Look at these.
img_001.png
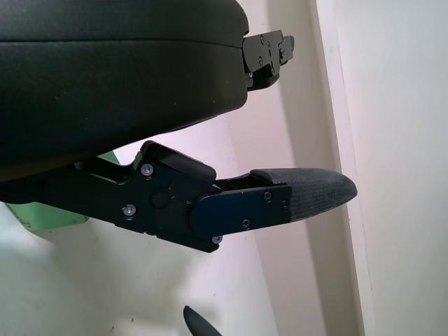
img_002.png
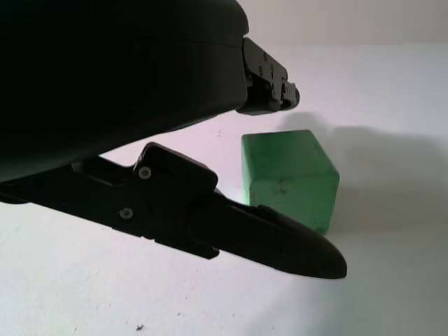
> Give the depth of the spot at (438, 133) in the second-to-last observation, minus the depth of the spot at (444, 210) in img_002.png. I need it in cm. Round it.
31 centimetres
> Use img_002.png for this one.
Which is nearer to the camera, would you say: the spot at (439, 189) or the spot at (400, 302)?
the spot at (400, 302)
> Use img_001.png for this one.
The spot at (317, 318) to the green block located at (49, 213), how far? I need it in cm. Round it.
approx. 67 centimetres
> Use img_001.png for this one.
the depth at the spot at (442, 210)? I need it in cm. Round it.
approx. 51 centimetres
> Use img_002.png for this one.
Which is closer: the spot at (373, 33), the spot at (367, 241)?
the spot at (367, 241)
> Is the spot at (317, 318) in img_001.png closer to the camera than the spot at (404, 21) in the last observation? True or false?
false
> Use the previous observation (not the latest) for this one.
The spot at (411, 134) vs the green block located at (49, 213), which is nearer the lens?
the green block located at (49, 213)
